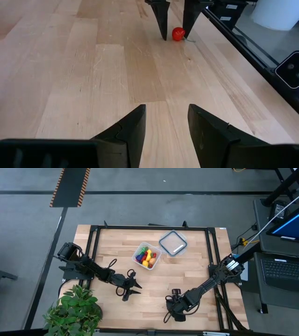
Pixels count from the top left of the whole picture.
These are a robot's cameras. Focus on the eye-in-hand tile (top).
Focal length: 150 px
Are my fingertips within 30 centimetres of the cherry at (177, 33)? yep
